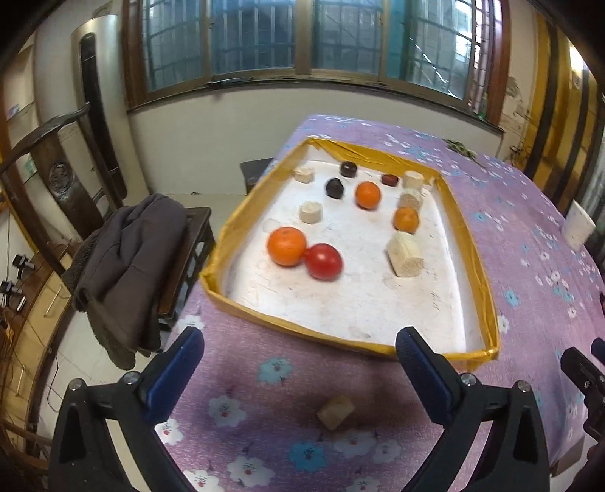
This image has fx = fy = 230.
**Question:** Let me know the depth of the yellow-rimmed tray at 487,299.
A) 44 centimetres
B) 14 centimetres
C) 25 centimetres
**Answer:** B

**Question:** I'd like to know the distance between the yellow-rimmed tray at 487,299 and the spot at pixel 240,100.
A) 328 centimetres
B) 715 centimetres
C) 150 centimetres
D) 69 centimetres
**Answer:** C

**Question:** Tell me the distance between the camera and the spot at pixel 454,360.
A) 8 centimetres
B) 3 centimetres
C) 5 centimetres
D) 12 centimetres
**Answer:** D

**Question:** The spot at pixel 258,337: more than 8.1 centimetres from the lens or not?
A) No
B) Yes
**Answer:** B

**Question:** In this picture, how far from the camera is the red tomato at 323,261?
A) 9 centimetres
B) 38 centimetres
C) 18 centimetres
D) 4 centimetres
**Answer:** C

